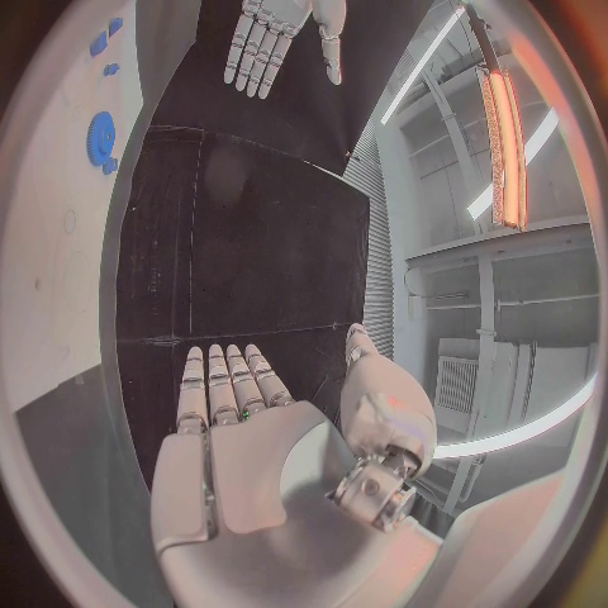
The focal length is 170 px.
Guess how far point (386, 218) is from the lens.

1398 millimetres, roughly.

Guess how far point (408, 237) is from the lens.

1573 millimetres, roughly.

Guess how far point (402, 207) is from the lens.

1559 millimetres, roughly.

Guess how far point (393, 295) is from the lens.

1363 millimetres, roughly.

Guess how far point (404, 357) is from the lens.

1433 millimetres, roughly.

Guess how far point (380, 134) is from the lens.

1501 millimetres, roughly.

